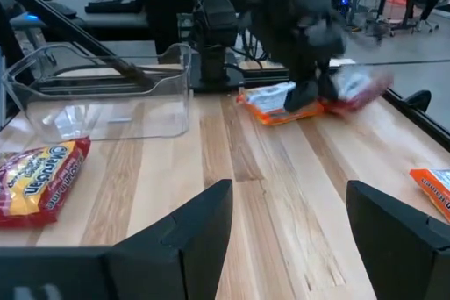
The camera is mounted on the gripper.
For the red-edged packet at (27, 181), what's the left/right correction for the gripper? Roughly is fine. 28 centimeters left or so.
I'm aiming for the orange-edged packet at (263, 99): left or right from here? That's left.
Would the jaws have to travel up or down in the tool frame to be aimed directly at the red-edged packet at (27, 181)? Move down.
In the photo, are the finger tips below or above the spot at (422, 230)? In the photo, the finger tips are above the spot at (422, 230).
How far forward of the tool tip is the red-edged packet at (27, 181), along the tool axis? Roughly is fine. The red-edged packet at (27, 181) is 19 centimeters ahead.
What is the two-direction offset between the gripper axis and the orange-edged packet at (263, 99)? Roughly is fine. Go 1 centimeter left and 5 centimeters down.
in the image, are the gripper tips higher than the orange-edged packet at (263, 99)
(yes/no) No.
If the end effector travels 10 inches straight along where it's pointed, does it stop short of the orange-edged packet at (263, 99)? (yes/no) yes
